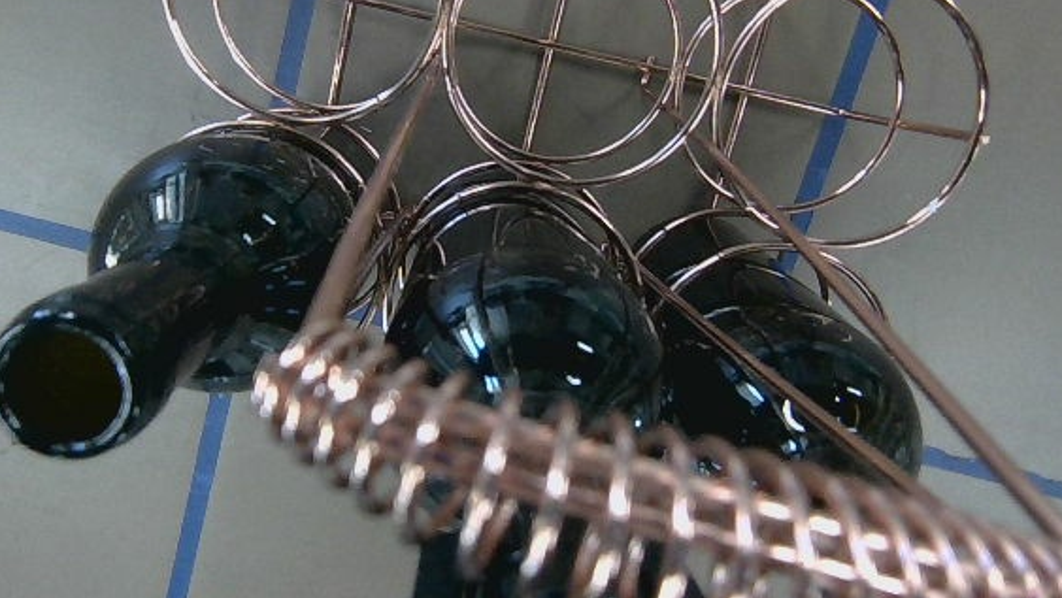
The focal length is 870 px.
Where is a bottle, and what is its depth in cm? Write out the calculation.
Location: (219, 229)
Edges: (92, 231), (256, 357)
Apparent span = √((256 − 92)² + (357 − 231)²) = 207 px
Actual span ≈ 5.5 cm
Depth = focal length × actual span ÷ apparent span = 870 × 5.5 ÷ 207 = 23.1 cm
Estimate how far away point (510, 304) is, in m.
0.194
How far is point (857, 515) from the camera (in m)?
0.087
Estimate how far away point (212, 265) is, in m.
0.192
